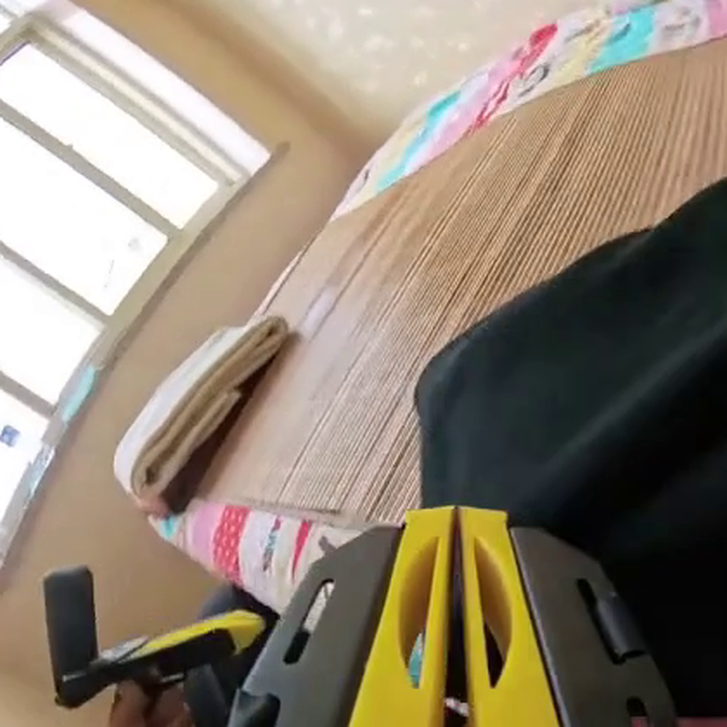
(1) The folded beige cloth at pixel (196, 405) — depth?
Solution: 40.3 inches
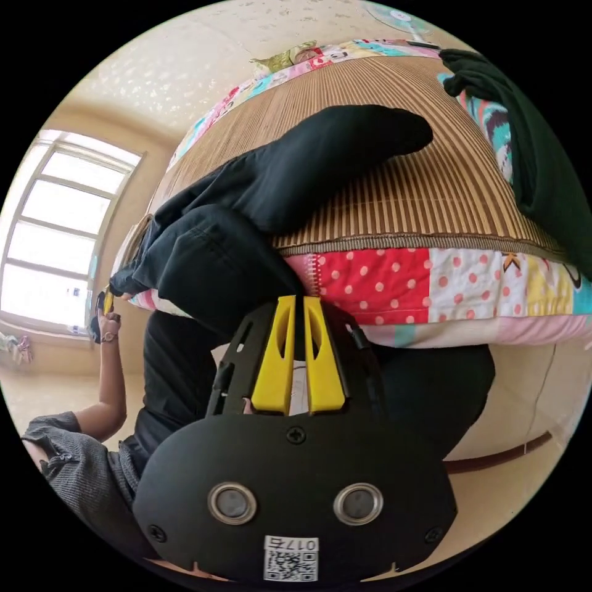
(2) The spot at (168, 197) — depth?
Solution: 27.9 inches
